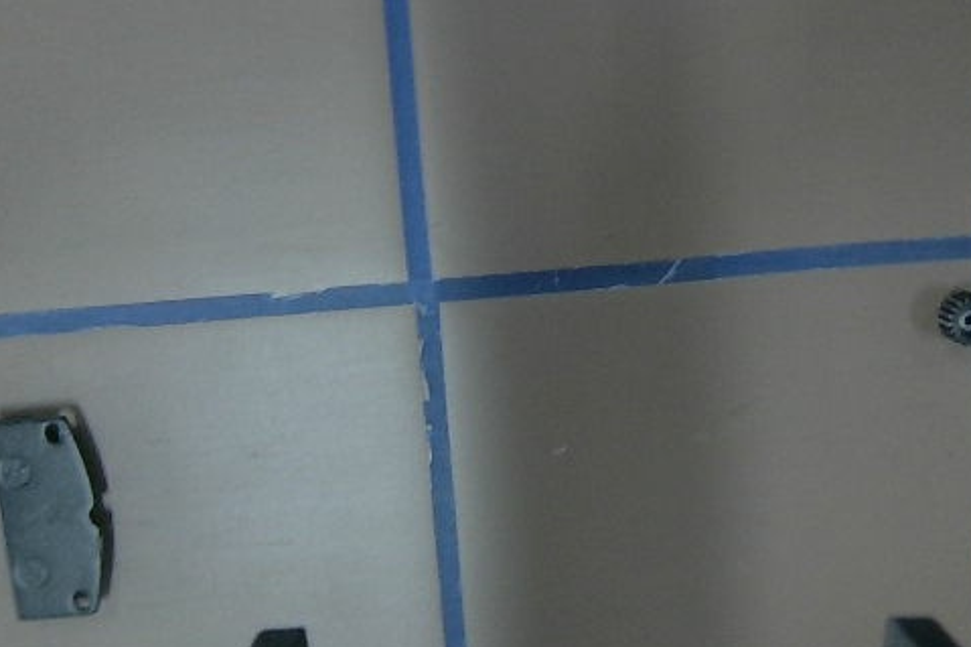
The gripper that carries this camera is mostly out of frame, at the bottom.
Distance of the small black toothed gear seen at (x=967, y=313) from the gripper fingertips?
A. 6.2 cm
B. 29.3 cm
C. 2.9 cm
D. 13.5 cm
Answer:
B
